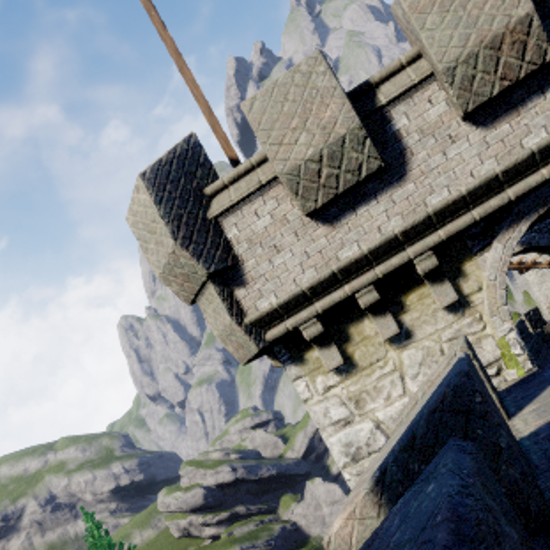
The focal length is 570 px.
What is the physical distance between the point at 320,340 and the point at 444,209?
2.71 m

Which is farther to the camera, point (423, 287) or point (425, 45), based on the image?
point (423, 287)

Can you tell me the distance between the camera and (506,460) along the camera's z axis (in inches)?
111

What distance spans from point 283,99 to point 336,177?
1293 millimetres

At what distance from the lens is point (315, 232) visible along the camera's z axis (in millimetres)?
8619

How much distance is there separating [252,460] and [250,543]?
1202 cm

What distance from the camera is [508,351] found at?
7860 millimetres

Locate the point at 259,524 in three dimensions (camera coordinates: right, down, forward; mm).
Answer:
(-1780, 30719, 66766)

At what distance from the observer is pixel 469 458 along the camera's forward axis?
1.18 meters

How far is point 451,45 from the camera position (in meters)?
7.63

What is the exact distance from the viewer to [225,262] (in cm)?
889

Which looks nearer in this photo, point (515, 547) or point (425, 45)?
point (515, 547)

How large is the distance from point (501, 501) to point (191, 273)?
8027 millimetres

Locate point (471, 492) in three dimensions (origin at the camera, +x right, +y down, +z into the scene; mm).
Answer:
(362, 398, 959)

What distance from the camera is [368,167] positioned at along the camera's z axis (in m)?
8.10

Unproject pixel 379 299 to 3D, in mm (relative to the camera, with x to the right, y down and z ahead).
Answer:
(1604, 394, 8392)

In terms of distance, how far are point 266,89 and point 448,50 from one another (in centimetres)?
253

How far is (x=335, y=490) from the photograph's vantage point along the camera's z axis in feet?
219

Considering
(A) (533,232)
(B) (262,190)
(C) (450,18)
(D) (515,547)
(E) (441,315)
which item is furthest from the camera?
(A) (533,232)

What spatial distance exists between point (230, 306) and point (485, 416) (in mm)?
6263

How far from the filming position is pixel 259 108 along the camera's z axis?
8.46m

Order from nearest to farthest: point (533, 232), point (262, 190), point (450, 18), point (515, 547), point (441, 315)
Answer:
point (515, 547)
point (450, 18)
point (441, 315)
point (262, 190)
point (533, 232)
